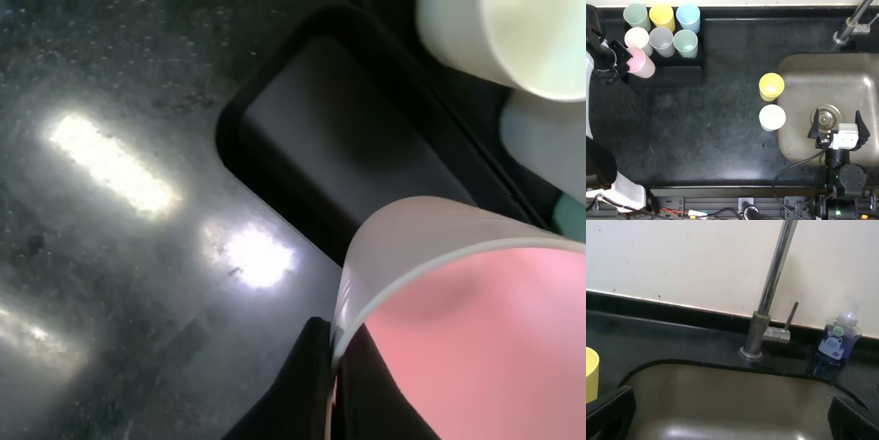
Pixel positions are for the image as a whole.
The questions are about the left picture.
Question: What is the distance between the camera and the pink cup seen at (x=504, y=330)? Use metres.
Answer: 0.137 metres

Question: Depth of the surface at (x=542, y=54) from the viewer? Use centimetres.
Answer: 13.9 centimetres

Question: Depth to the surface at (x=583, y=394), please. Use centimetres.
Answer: 10.8 centimetres

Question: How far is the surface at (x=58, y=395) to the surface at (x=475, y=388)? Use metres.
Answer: 0.242 metres

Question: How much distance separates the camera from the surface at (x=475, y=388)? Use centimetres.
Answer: 13.1 centimetres

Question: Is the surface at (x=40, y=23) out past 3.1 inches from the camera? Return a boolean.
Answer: True

